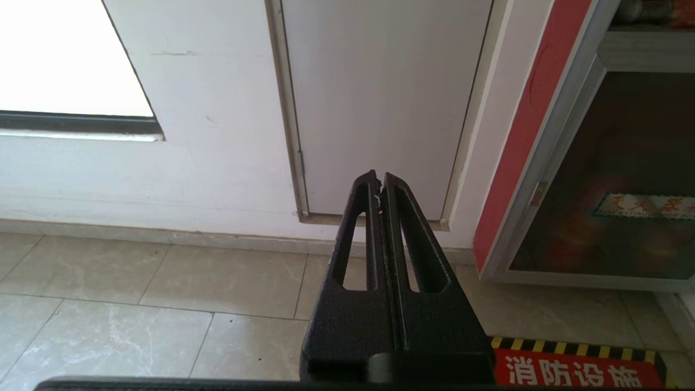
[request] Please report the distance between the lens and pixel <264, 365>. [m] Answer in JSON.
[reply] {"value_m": 1.120}
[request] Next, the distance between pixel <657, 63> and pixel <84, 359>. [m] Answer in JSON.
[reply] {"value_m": 1.692}
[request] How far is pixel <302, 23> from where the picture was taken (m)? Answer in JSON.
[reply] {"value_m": 0.873}
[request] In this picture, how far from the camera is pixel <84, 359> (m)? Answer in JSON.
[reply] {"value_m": 1.131}
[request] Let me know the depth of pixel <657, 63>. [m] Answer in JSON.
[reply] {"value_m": 0.664}
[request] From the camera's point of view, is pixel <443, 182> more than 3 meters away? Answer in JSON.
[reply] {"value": false}
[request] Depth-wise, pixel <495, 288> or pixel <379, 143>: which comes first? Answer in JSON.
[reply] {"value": "pixel <379, 143>"}
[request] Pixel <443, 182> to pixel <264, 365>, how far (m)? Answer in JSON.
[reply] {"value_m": 0.826}
